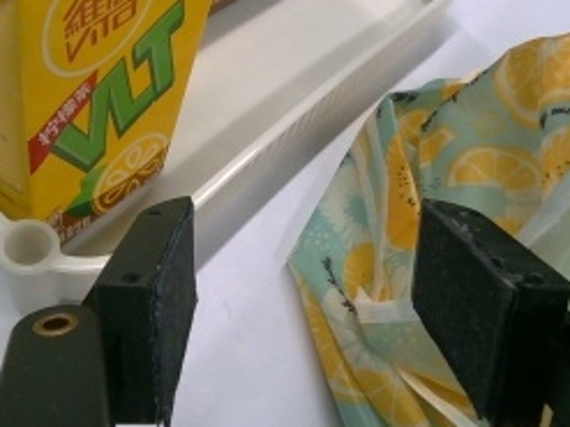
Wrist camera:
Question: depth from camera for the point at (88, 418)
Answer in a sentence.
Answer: The depth of the point at (88, 418) is 5.3cm.

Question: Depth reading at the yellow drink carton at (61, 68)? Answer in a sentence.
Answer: The distance from the camera to the yellow drink carton at (61, 68) is 10.8cm.

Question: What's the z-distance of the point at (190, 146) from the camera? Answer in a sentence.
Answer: In camera coordinates, the point at (190, 146) has a depth of 21.6cm.

